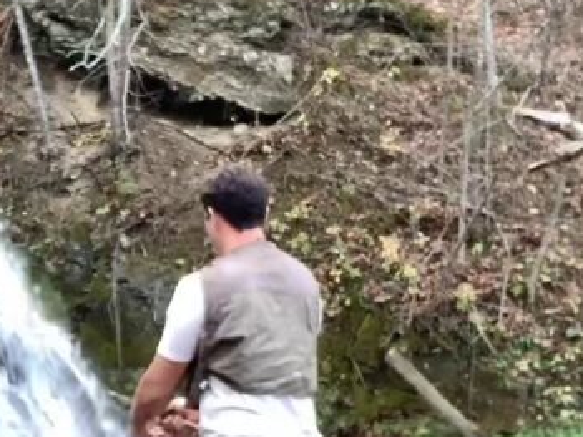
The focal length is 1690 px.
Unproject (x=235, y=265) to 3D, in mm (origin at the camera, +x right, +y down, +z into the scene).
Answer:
(-168, 138, 5039)

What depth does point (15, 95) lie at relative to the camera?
17755 millimetres

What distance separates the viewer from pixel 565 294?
55.4ft

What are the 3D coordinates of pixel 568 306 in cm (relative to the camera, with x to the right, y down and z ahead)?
(265, 86, 1674)

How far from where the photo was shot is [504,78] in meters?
17.9

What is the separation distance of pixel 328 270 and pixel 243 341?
1162cm

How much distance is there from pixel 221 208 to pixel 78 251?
11.4 meters

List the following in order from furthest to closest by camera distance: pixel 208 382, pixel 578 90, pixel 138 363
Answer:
pixel 578 90 → pixel 138 363 → pixel 208 382

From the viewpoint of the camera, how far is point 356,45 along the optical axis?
19.0m

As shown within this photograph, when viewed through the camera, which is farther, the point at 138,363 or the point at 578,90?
the point at 578,90

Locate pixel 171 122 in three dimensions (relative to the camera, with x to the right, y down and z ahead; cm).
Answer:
(-125, -101, 1767)

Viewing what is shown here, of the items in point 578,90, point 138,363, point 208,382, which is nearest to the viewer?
point 208,382

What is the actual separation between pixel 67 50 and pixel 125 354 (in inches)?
146

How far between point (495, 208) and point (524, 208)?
1.46ft

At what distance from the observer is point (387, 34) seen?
19.4 meters

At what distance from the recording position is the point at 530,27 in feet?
67.5

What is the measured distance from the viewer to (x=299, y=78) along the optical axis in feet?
60.2

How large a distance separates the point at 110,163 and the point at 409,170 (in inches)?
123

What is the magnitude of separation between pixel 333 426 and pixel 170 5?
17.1 feet

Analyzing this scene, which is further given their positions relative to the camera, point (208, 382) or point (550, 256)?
point (550, 256)

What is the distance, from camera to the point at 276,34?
1847 centimetres

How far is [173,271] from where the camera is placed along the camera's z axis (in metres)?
16.3
